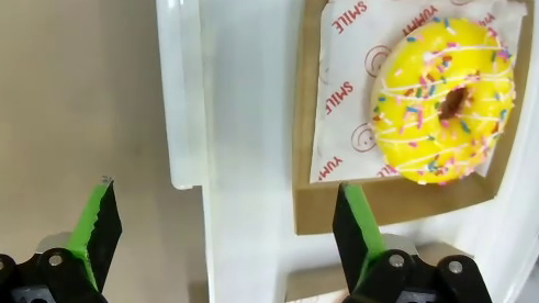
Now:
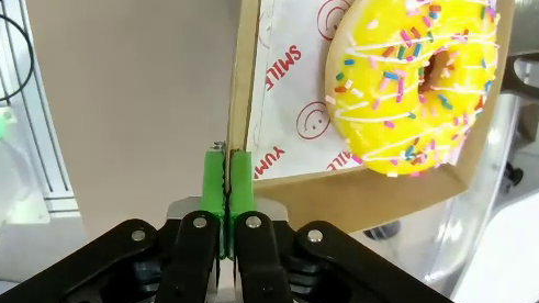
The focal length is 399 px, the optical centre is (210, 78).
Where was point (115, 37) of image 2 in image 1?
out of view
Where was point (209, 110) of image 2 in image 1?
hidden
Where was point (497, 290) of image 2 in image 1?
out of view
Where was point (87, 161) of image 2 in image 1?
out of view
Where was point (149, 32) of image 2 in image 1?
out of view
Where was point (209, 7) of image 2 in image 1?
[69, 94]
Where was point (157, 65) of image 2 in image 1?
out of view
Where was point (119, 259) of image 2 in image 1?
on the gripper
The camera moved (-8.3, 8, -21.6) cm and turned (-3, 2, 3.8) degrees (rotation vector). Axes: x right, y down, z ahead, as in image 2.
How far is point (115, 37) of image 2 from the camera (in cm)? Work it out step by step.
In image 1: out of view, so can't triangulate
Depth by eye ~ 42.7 cm
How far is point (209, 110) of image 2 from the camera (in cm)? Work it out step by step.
In image 1: hidden, so can't triangulate
Depth by eye ~ 46.4 cm
